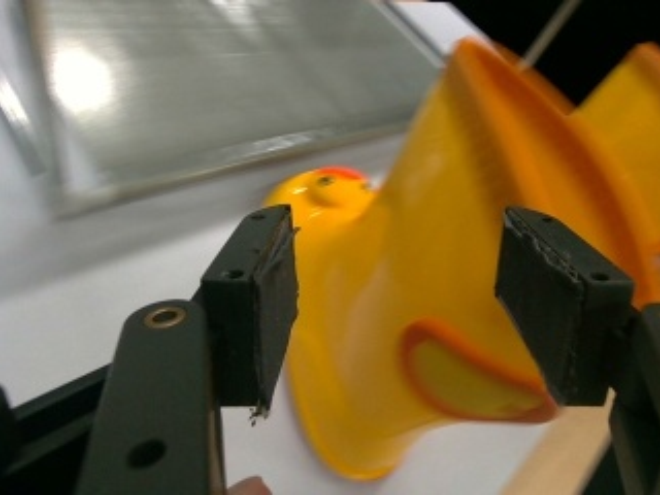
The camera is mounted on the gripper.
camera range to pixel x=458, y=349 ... 15 centimetres
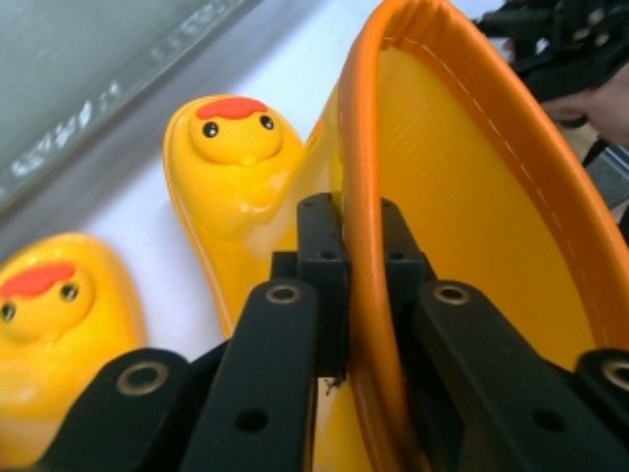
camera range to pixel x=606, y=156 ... 127 centimetres
